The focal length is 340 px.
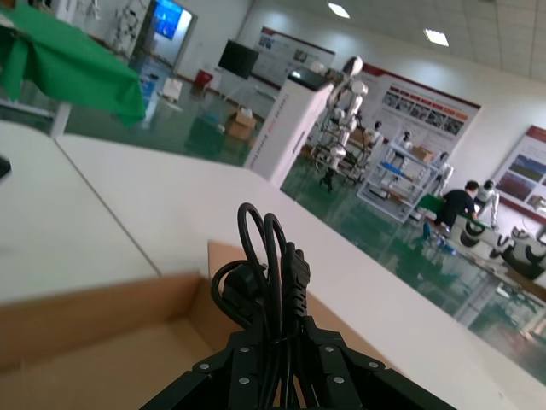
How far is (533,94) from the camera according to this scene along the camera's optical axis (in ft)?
18.048

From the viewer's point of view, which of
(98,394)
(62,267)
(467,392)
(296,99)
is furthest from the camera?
(296,99)

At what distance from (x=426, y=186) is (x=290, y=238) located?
215.78 inches

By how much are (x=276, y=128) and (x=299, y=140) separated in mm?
182

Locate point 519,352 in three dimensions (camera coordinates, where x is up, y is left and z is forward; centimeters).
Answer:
(-112.6, -189.2, 255.3)

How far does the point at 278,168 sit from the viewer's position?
238.7cm

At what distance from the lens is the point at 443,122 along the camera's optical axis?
19.963 feet

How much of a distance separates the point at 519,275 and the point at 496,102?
17.903ft

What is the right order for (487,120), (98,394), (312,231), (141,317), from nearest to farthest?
(98,394) → (141,317) → (312,231) → (487,120)

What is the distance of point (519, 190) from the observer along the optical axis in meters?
5.490

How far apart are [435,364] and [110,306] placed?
0.472m

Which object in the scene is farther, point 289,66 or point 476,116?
point 289,66

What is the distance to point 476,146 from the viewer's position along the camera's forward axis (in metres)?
5.813

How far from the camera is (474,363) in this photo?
0.566m

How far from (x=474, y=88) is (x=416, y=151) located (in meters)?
1.693

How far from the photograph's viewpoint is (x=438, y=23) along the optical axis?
5.394m

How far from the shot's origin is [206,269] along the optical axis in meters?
0.437

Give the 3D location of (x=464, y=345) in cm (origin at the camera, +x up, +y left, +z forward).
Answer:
(-25.6, -35.0, 61.0)

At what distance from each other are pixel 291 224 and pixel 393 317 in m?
0.293

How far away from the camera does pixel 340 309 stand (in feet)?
1.708

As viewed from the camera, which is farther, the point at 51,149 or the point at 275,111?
the point at 275,111

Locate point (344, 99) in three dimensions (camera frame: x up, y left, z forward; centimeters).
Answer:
(85.7, -55.9, 267.1)

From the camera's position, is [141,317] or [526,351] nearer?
[141,317]
